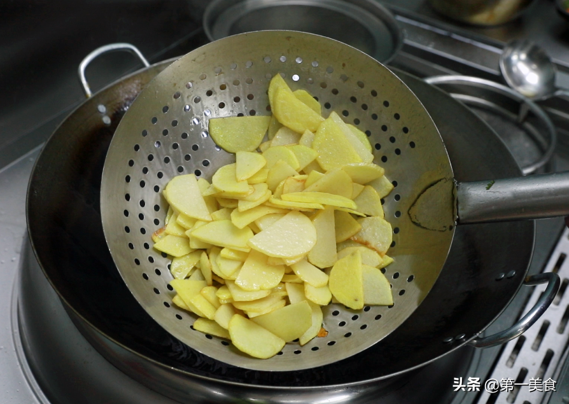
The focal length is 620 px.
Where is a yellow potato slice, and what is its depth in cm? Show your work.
Location: (320, 198)
Endpoints: (269, 200), (355, 203)
Apparent size = √((355 - 269)² + (203 - 200)²) = 86 px
True size ≈ 5.8 cm
Distance from the camera = focal length × true size / apparent size = 620 × 5.8 / 86 = 41.8 cm
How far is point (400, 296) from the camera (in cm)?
42.7
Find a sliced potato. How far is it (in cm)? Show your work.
Location: (238, 132)
Endpoints: (209, 133), (266, 130)
Apparent size = √((266 - 209)² + (133 - 130)²) = 57 px
True size ≈ 4.4 cm
Distance from the camera = focal length × true size / apparent size = 620 × 4.4 / 57 = 47.9 cm
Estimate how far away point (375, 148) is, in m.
0.48
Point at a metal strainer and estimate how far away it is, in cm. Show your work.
Location: (192, 148)
Endpoints: (111, 146), (452, 207)
Apparent size = √((452 - 111)² + (207 - 146)²) = 346 px
True size ≈ 25.1 cm
Distance from the camera = focal length × true size / apparent size = 620 × 25.1 / 346 = 45.0 cm
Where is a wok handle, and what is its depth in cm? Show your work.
Location: (527, 317)
Endpoints: (489, 347), (558, 275)
Apparent size = √((558 - 489)² + (347 - 275)²) = 100 px
True size ≈ 6.2 cm
Distance from the camera = focal length × true size / apparent size = 620 × 6.2 / 100 = 38.4 cm
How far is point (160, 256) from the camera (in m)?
0.44
